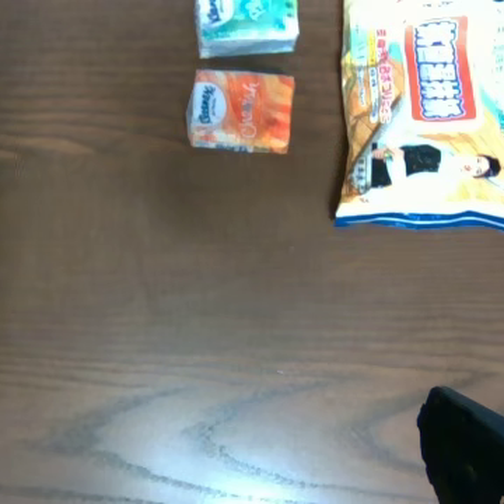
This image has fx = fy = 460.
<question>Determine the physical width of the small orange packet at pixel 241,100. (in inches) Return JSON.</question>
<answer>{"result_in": 2.9}</answer>
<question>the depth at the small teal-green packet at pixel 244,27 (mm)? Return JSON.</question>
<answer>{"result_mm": 333}</answer>
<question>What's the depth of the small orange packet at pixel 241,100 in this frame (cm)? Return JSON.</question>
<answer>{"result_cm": 32.8}</answer>
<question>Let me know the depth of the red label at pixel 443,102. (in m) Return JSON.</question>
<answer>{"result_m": 0.310}</answer>
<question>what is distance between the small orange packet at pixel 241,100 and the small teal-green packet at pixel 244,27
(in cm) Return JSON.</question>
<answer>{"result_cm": 5.6}</answer>
